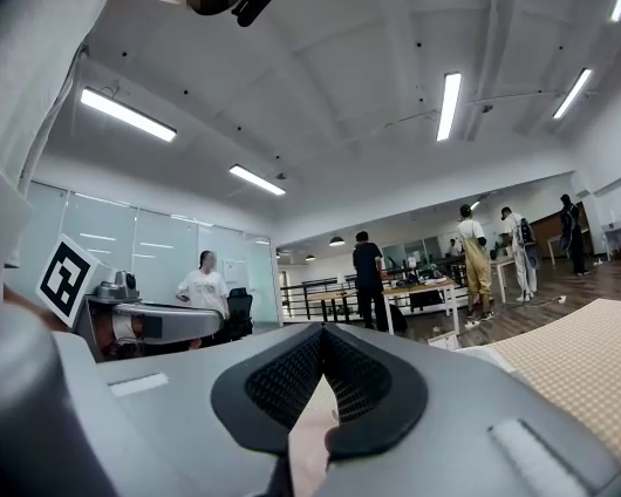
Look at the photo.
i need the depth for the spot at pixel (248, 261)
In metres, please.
3.850

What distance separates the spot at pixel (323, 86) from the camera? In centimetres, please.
191.0

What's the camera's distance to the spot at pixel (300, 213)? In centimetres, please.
446.4

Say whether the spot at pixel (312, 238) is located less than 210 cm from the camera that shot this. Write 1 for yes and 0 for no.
0

